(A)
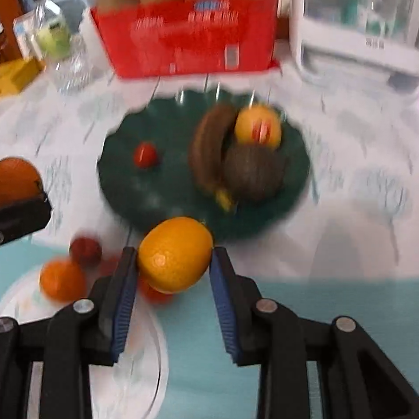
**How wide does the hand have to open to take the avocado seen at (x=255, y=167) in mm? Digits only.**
57

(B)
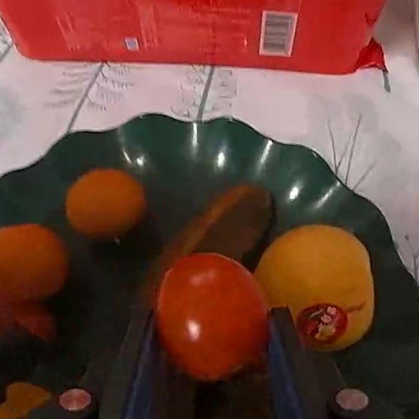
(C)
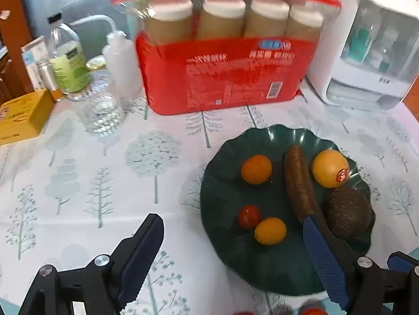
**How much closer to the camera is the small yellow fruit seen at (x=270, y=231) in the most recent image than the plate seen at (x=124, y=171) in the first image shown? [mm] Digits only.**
90

